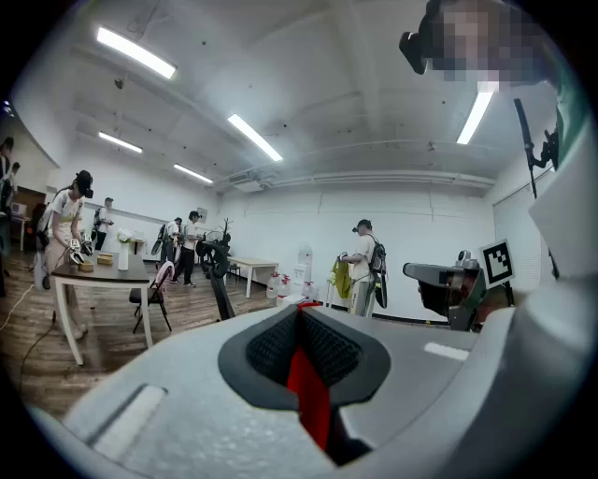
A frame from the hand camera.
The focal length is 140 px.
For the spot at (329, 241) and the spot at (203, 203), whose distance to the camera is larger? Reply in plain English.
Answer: The spot at (203, 203) is further away.
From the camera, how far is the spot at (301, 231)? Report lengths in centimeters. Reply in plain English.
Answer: 363 cm from the camera.
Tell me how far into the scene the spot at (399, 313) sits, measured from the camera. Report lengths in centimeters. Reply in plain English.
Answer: Maybe 234 cm.
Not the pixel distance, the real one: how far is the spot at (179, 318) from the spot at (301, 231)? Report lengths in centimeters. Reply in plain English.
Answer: My estimate is 308 cm.
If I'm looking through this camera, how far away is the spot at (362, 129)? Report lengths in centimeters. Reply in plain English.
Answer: It's roughly 248 cm from the lens.
